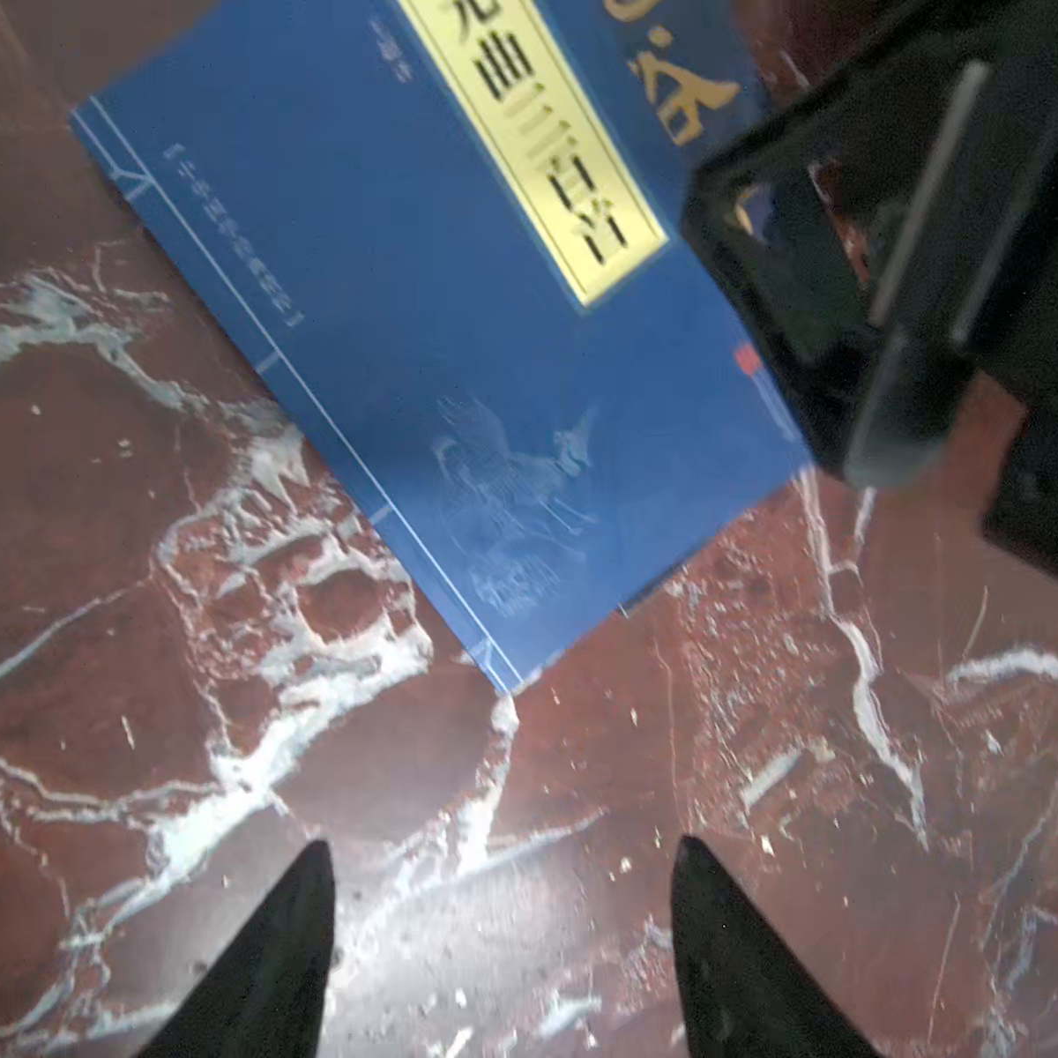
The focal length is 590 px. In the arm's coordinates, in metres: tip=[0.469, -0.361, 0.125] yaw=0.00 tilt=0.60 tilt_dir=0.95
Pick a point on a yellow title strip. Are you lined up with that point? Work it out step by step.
Yellow title strip: at (500, 60)
Where the gripper would land if it went straight down: (386, 700)
Gap right in the picture ≈ 0.023 m
Gap up in the picture ≈ 0.168 m
Picture right, in the arm's axes = (cos(yaw), sin(yaw)) = (cos(0.00), sin(0.00)) = (1.000, 0.000)
Picture up, in the arm's axes = (-sin(yaw), cos(yaw)) = (0.000, 1.000)
Move = gap right * picture right + gap up * picture up = 0.023 * (1.000, 0.000) + 0.168 * (0.000, 1.000) = (0.023, 0.168) m
New position = tip + move = (0.469, -0.361) + (0.023, 0.168) = (0.492, -0.193) m
Length of the move = sqrt(0.023^2 + 0.168^2) = 0.170 m
Lined up (within 0.02 m)? 0.170 >= 0.02, so no
